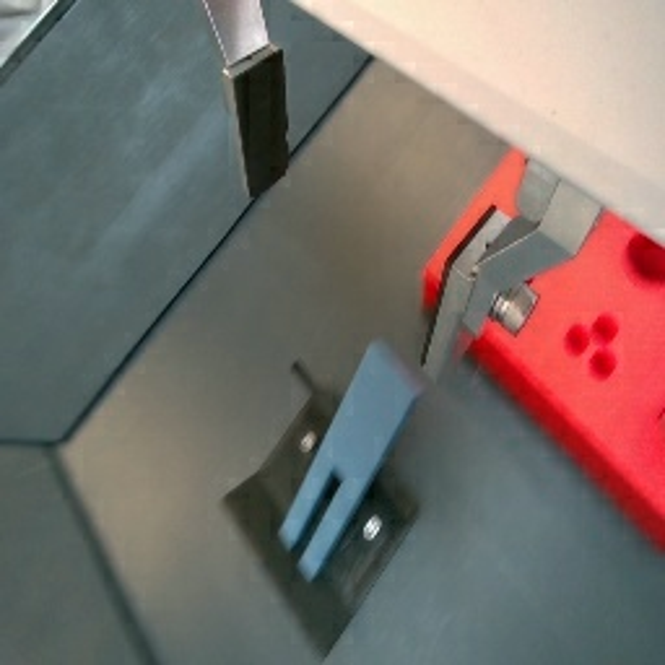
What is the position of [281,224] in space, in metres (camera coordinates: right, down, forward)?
(-0.046, -0.086, 0.430)

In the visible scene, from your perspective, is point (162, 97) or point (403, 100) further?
point (403, 100)

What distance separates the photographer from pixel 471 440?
33.8 cm

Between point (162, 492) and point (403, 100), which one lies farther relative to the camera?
point (403, 100)

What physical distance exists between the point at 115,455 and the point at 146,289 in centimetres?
12.9

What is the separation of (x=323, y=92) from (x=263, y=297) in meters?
0.187

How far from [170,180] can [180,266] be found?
66mm

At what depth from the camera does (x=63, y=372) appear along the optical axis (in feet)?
1.330

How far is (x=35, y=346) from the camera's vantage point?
39.3 centimetres

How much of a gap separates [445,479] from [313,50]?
1.164 ft

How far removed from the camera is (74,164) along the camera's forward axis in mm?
380

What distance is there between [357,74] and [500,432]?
1.083ft

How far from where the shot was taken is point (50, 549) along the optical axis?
36.3 cm

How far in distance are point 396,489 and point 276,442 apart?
11.4 cm

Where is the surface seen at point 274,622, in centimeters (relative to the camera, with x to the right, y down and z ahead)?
(-4.2, 18.0, 33.3)

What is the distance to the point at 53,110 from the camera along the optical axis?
368mm

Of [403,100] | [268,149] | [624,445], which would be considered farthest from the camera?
[403,100]

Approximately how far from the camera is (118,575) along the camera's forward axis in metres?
0.370

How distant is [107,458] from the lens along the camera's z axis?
0.402 metres

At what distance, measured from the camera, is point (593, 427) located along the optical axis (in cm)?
27.7

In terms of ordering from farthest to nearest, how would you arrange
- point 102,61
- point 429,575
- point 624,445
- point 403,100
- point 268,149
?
1. point 403,100
2. point 102,61
3. point 429,575
4. point 624,445
5. point 268,149

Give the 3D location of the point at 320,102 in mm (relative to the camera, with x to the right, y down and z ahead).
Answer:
(-4, -191, 448)

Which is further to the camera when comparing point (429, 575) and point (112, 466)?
point (112, 466)
